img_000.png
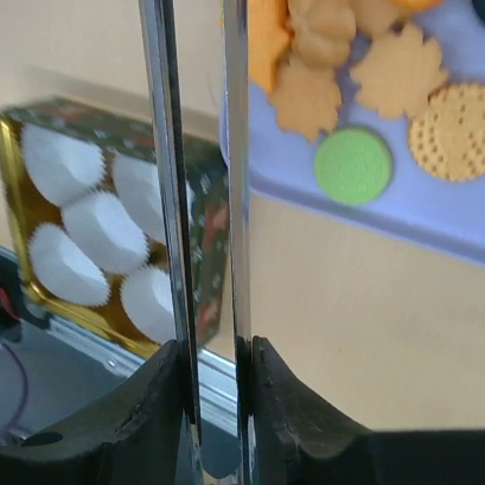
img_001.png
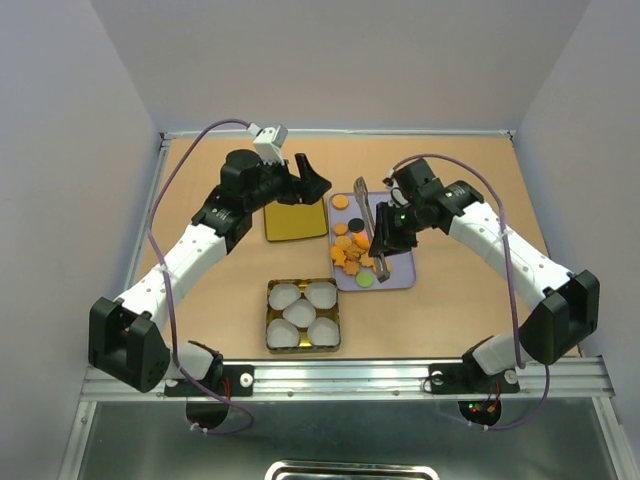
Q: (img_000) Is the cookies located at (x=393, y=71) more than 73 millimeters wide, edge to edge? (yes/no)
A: no
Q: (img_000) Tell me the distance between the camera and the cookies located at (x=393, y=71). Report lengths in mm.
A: 217
